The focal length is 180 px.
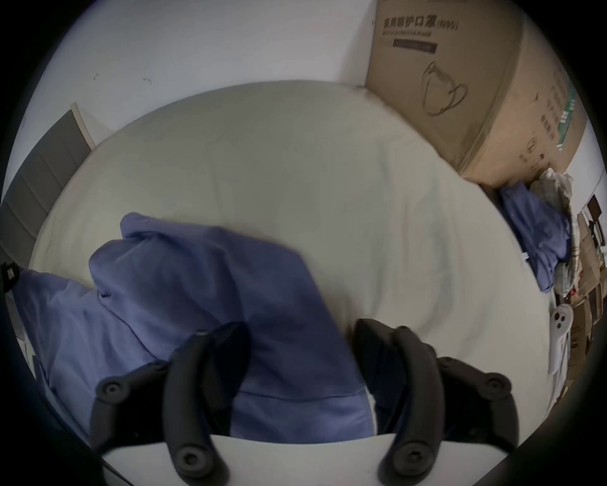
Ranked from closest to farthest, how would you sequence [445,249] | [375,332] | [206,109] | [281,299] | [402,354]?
1. [402,354]
2. [375,332]
3. [281,299]
4. [445,249]
5. [206,109]

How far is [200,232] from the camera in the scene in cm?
11.9

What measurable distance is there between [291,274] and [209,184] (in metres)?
0.126

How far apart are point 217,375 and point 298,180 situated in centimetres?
16.0

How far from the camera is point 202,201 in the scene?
0.148 meters

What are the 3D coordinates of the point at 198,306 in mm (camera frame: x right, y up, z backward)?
(-70, -42, -102)

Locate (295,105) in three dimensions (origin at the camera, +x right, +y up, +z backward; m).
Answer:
(-0.015, 0.259, -0.272)

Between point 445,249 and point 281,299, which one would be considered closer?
point 281,299

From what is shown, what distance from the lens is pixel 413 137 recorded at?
0.246 meters

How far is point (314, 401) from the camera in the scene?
82 millimetres

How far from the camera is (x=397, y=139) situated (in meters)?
0.229

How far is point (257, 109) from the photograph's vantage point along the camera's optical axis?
0.262 metres

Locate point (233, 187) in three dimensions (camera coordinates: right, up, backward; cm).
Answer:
(-6.6, 5.3, -15.7)

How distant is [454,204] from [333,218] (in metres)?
0.163

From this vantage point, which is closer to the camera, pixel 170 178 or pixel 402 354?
pixel 402 354

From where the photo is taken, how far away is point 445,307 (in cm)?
10.6

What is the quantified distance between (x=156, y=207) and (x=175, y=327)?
12.9 cm

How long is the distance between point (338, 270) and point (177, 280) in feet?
0.376

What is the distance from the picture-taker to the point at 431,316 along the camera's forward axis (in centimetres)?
10.4

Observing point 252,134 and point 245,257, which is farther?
point 252,134

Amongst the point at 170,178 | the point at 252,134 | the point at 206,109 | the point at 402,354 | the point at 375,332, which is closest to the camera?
the point at 402,354

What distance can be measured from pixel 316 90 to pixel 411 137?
0.894 feet

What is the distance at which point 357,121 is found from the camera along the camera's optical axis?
0.813 ft
